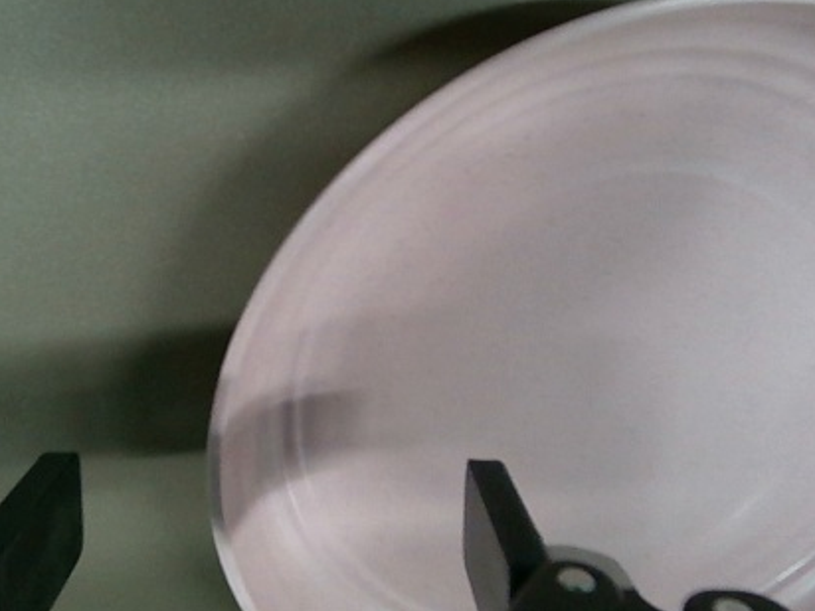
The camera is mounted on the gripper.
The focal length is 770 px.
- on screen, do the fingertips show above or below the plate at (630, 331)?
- Below
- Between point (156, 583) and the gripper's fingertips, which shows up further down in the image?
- Point (156, 583)
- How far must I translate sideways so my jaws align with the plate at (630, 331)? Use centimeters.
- Right 8 centimeters
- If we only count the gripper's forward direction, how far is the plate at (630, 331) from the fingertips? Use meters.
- 0.02 meters
